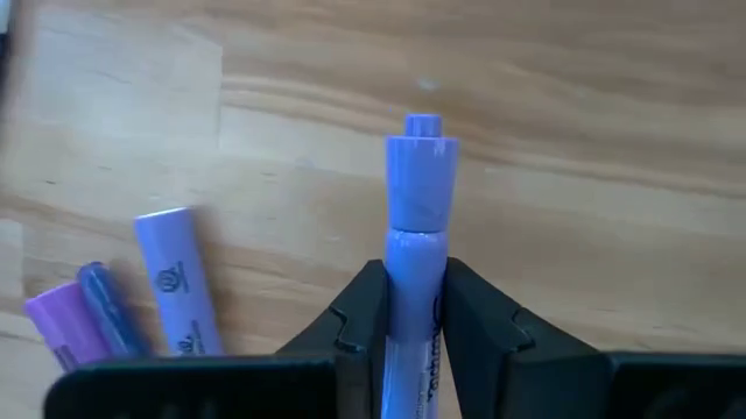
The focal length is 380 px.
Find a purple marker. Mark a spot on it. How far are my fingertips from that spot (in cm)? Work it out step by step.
Where the fingertips would meet: at (417, 275), depth ≈ 10.9 cm
Purple marker: at (416, 234), depth ≈ 9.2 cm
Ahead = object depth − fingertip depth = 9.2 − 10.9 = -1.7 cm
Right of the fingertips ≈ -0.2 cm
Down from the fingertips ≈ -1.3 cm
Straight-line distance = √(ahead² + right² + down²) = √((-1.7)² + (-0.2)² + (-1.3)²) = 2.1 cm
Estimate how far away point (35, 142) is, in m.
0.153
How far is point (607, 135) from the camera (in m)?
0.118
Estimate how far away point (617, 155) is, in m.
0.119
